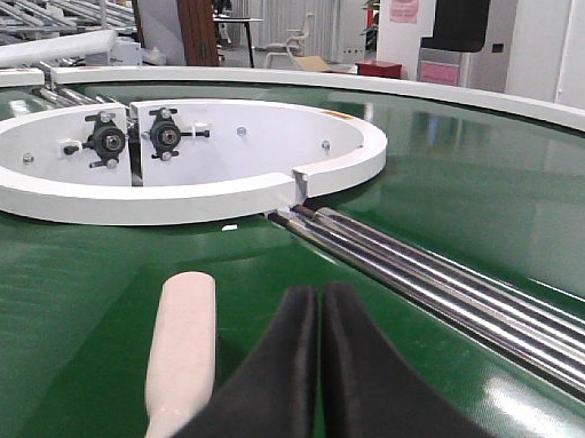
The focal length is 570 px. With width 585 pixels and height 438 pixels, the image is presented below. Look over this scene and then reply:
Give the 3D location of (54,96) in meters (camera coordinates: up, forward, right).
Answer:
(0.291, 1.356, -0.562)

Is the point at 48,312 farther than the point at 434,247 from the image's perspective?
No

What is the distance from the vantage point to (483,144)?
1047mm

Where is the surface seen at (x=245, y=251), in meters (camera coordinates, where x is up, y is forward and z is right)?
(-0.033, 0.592, -0.048)

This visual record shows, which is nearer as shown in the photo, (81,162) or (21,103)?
(81,162)

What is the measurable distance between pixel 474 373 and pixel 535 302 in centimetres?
13.4

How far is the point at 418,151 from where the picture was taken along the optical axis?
994mm

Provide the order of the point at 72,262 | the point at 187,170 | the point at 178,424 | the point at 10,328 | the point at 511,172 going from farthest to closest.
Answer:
the point at 187,170
the point at 511,172
the point at 72,262
the point at 10,328
the point at 178,424

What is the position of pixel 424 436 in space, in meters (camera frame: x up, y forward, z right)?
(-0.025, 0.066, 0.015)

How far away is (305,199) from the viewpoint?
72.0cm

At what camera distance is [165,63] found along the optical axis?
87.69 inches

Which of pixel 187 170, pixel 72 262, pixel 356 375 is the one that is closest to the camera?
pixel 356 375

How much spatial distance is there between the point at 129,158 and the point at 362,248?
65.6 centimetres

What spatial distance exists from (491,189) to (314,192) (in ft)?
0.895

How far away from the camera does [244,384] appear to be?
81 mm

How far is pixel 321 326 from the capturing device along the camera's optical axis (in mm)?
105

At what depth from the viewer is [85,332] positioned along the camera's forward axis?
1.490ft

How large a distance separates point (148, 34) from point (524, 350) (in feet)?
7.226

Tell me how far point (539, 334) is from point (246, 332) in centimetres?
23.7

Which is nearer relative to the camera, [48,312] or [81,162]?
[48,312]

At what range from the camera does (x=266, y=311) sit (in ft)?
1.595

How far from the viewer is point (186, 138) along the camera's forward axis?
3.783 ft

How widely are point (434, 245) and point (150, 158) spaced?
27.38 inches
